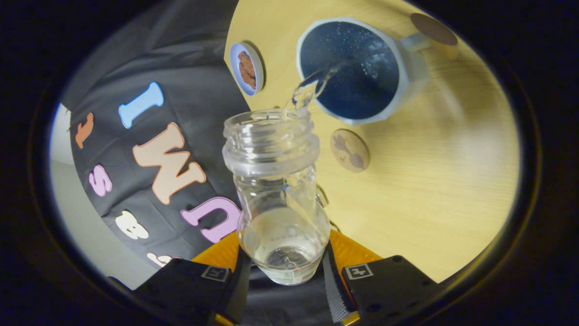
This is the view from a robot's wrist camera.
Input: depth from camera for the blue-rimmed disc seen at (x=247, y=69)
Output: 37 centimetres
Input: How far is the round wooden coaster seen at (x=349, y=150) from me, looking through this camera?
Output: 25 centimetres
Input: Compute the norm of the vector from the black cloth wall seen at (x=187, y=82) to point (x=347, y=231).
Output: 98 centimetres
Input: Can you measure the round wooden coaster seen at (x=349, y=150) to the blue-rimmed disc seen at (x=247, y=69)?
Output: 37 centimetres
